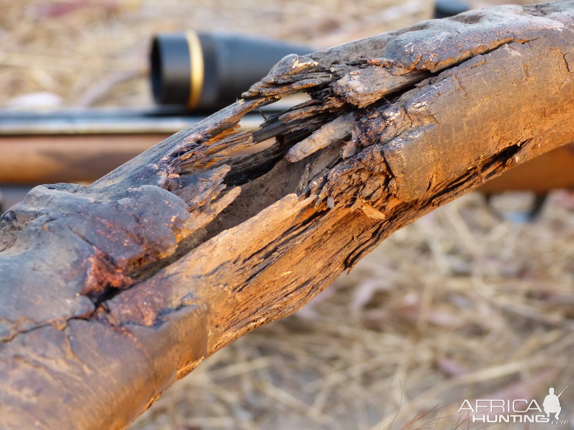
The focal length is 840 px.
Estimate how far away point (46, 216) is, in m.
0.30
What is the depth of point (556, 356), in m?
0.55
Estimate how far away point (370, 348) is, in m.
0.56
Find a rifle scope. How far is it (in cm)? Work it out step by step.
Pixel: (211, 67)
Opposite edges: (150, 77), (312, 50)
Apparent span = √((312 - 150)² + (77 - 50)²) = 164 px
Physical span ≈ 10.5 cm
Depth = focal length × physical span / apparent span = 840 × 10.5 / 164 = 53.8 cm
